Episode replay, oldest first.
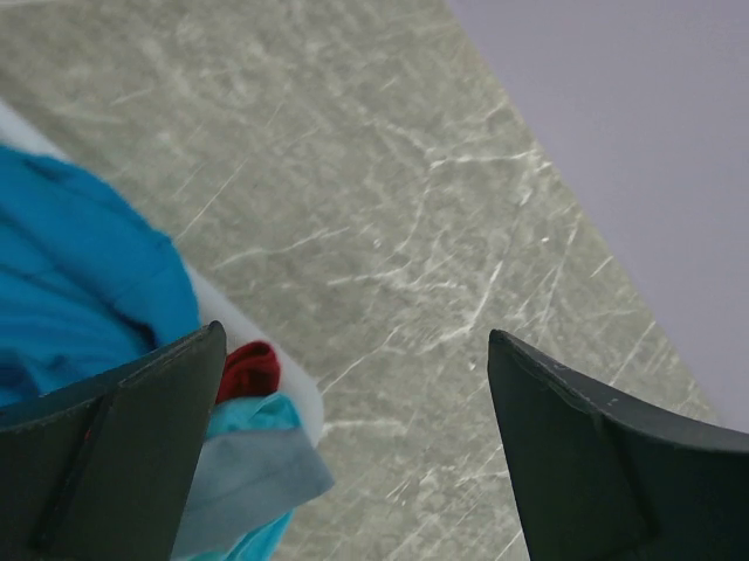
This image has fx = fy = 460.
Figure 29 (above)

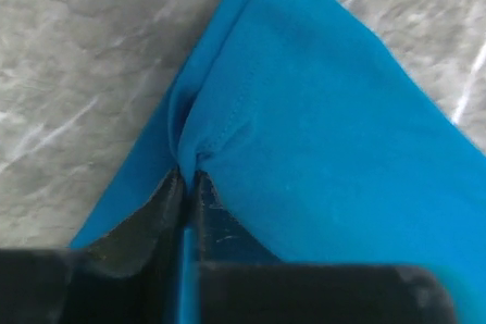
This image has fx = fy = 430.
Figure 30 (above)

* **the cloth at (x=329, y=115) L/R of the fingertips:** Right
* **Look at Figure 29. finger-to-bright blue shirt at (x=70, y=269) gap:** 11.9 centimeters
